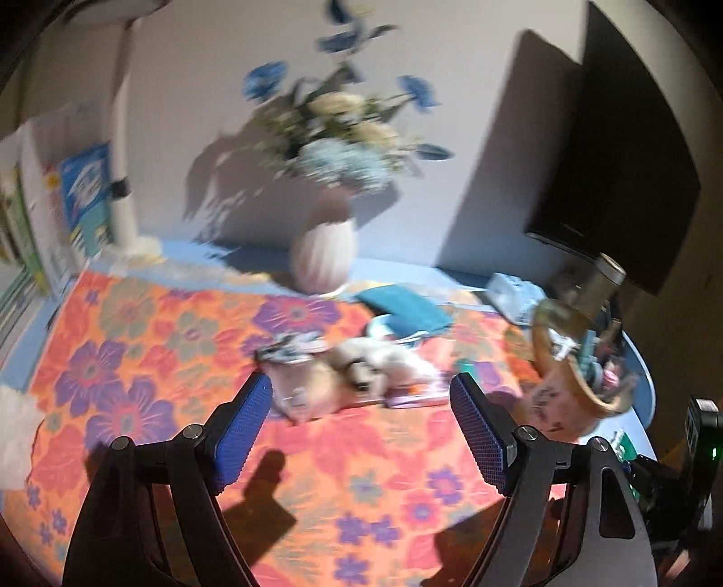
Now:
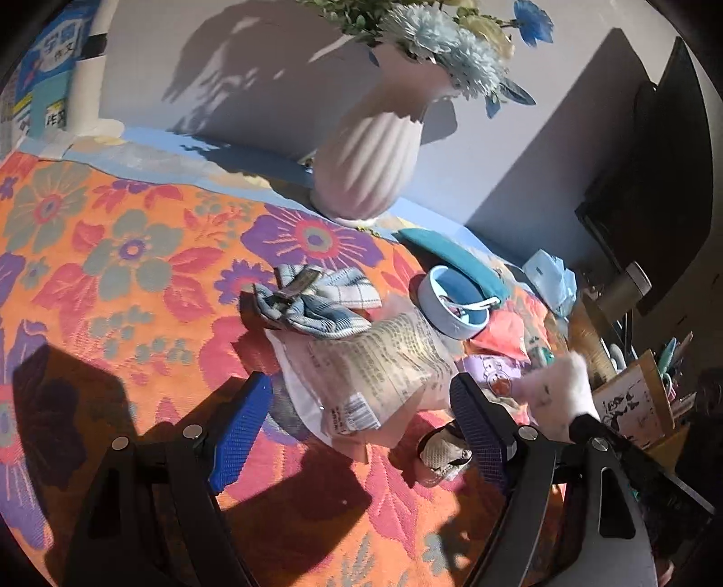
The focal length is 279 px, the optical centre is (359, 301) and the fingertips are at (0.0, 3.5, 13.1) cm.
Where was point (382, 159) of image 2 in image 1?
[327, 254]
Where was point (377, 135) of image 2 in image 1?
[319, 239]
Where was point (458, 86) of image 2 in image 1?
[360, 192]
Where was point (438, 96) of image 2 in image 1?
[353, 199]
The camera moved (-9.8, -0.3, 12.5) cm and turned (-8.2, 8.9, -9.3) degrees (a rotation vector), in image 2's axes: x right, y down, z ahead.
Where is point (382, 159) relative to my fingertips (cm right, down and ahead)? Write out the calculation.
Match in image 1: (327, 254)
Lens distortion: small
Corrected for the turn = (327, 254) rotated by (8.2, -8.9, 9.3) degrees = (292, 201)
Disparity in x = 292 - 382 = -90 px
Pixels from centre = 292 - 359 = -67 px
Depth = (focal length * move right - pixels from centre * move ahead) / disparity = (279 * (-9.8) - (-67) * 12.5) / (-90) = (-2734.2 - (-837.5)) / (-90) = -1896.7 / (-90) = 21.1 cm
Right of the camera: about 2.0 cm
Down from the camera: about -12.0 cm
Offset = (right, down, depth) - fingertips = (2.0, -12.0, 21.1) - (0.0, 3.5, 13.1) = (2.0, -15.5, 8.0) cm
Between the fingers? no
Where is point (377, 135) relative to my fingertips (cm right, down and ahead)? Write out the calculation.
Match in image 1: (319, 239)
Lens distortion: noticeable, but triangulation still works here
Corrected for the turn = (319, 239) rotated by (8.2, -8.9, 9.3) degrees = (286, 183)
Disparity in x = 286 - 377 = -91 px
Pixels from centre = 286 - 359 = -73 px
Depth = (focal length * move right - pixels from centre * move ahead) / disparity = (279 * (-9.8) - (-73) * 12.5) / (-91) = (-2734.2 - (-912.5)) / (-91) = -1821.7 / (-91) = 20.0 cm
Right of the camera: about 1.6 cm
Down from the camera: about -13.7 cm
Offset = (right, down, depth) - fingertips = (1.6, -13.7, 20.0) - (0.0, 3.5, 13.1) = (1.6, -17.2, 6.9) cm
Between the fingers? no
